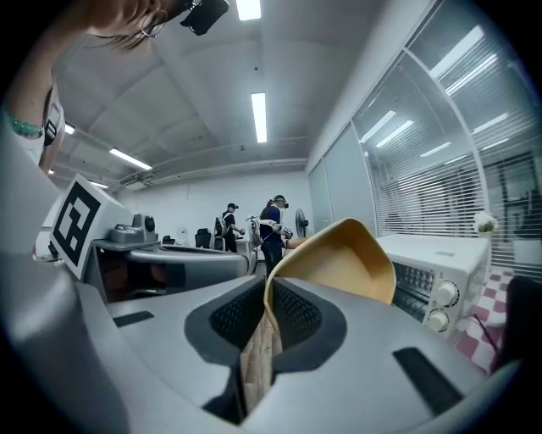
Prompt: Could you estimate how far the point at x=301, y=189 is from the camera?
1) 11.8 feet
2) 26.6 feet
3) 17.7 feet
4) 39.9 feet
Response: 1)

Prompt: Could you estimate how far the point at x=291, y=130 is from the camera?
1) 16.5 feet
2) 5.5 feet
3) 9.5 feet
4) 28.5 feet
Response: 3)

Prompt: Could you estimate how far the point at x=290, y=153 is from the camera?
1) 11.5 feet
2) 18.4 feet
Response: 1)

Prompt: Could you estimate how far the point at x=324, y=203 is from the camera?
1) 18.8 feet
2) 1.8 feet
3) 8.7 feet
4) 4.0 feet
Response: 3)

